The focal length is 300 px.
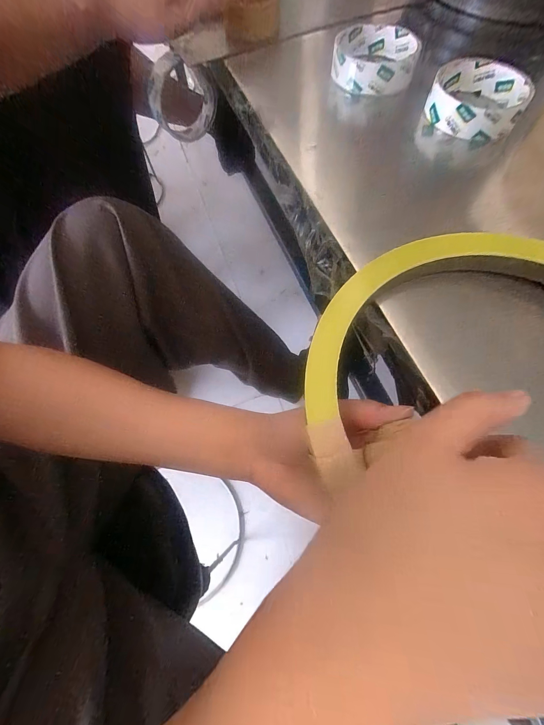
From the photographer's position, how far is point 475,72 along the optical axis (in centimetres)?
29.7

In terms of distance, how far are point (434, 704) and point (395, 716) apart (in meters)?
0.013

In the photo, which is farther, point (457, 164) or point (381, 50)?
point (381, 50)

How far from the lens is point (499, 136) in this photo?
0.905ft

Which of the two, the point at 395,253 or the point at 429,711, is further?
the point at 395,253

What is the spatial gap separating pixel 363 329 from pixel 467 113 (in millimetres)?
225

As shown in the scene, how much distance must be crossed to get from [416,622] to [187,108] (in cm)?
59.8

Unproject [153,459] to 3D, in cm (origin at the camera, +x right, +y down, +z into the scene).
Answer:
(-9.3, 7.6, 23.7)

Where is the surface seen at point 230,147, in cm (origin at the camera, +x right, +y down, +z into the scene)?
(-8.5, -44.4, 62.6)

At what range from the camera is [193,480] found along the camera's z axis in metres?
0.921

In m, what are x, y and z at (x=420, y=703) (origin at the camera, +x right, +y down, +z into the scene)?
(0.048, 0.109, 0.097)

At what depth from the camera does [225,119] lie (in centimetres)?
53.8

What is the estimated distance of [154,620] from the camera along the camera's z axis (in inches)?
13.47

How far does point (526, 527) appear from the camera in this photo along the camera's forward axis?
111mm

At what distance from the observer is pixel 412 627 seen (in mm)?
109

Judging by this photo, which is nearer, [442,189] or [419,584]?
[419,584]

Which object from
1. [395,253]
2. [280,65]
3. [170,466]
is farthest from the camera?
[280,65]

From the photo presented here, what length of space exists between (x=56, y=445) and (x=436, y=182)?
1.445ft

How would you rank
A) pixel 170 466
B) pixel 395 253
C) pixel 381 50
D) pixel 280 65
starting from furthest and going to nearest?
pixel 280 65 > pixel 381 50 > pixel 170 466 > pixel 395 253

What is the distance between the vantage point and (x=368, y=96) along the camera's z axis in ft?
1.043

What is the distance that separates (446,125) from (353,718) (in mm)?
407

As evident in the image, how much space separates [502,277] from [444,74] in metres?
0.223

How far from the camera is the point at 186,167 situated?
1353 mm
